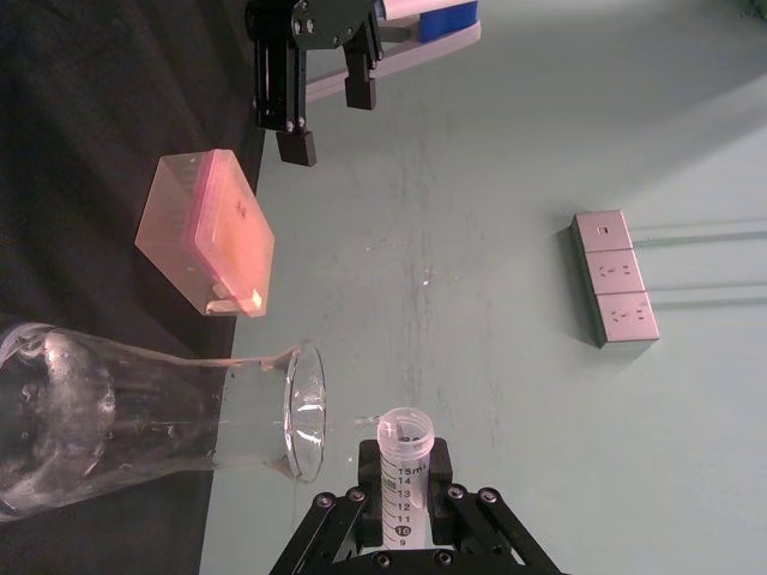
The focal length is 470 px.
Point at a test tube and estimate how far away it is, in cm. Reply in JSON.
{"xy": [405, 430], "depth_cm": 14.8}
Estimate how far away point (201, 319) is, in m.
0.400
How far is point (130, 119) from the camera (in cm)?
30.8
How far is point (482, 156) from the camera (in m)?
0.980
